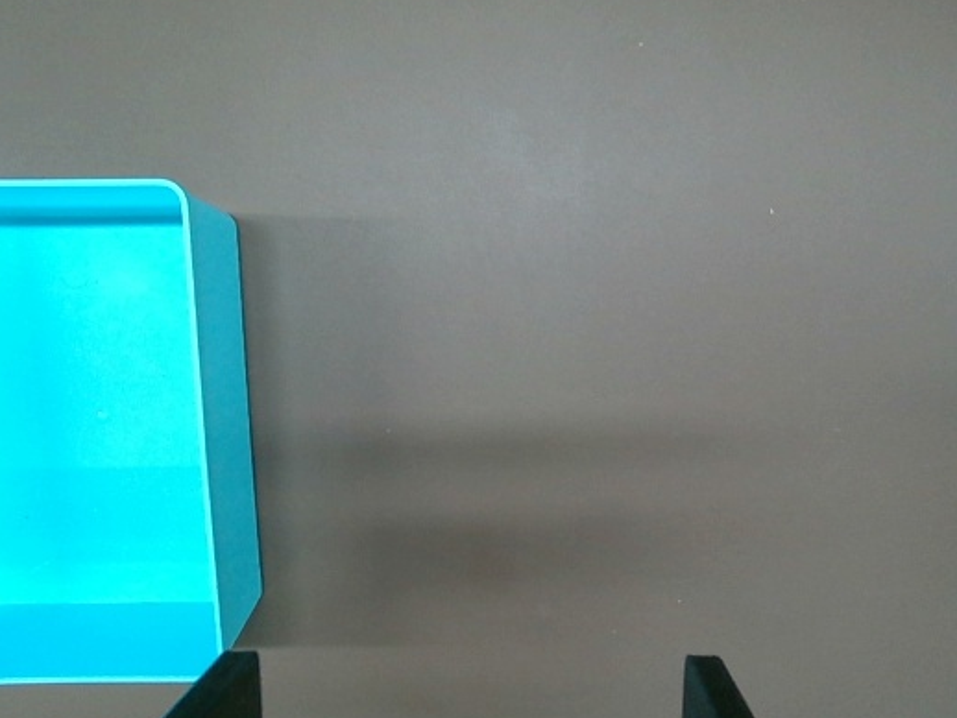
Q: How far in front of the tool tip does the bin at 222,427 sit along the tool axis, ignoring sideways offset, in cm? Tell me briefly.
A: Something like 31.8 centimetres.
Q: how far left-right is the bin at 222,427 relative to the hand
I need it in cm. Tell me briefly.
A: Close to 19.1 centimetres left.
